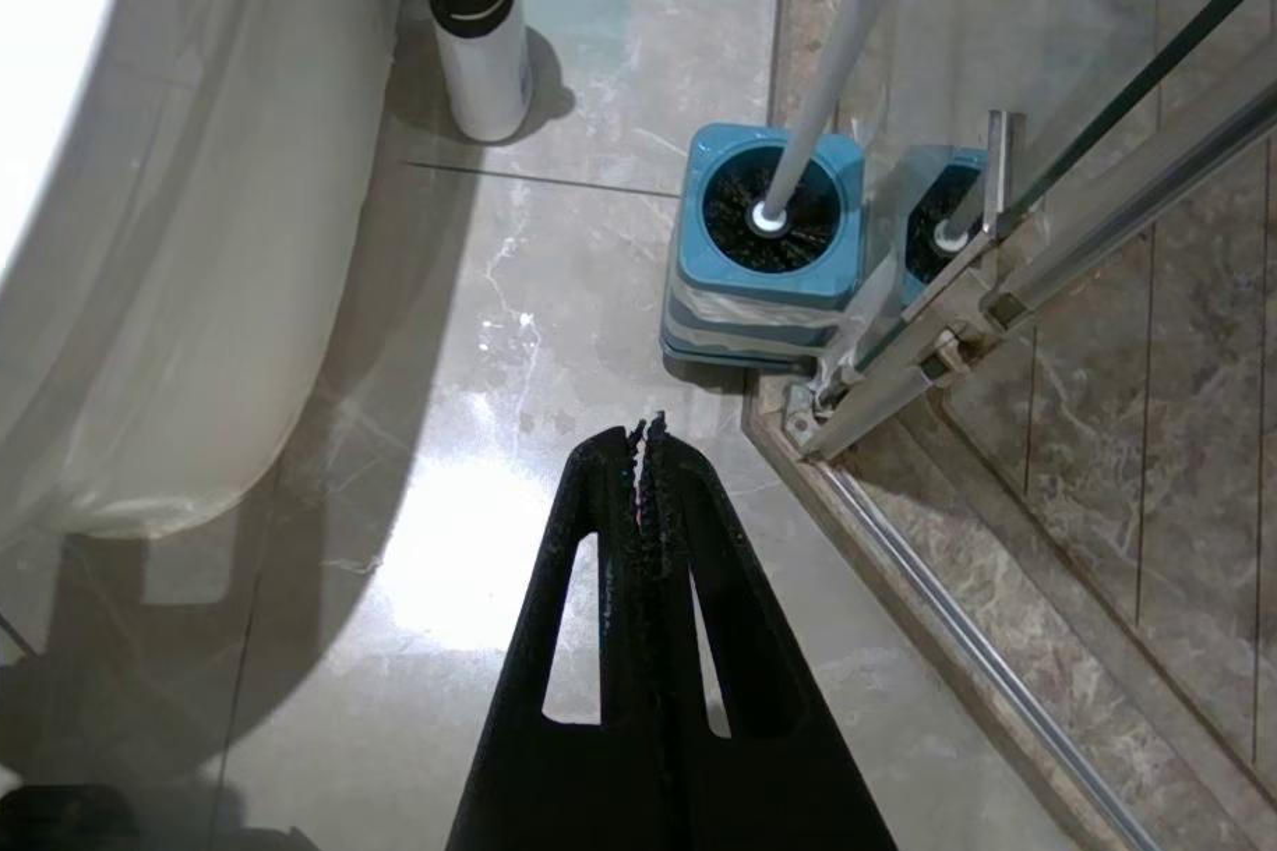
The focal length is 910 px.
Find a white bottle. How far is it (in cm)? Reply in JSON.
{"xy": [483, 64], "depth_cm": 60.3}
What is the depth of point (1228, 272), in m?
0.664
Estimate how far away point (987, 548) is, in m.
0.602
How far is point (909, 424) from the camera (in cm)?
61.8
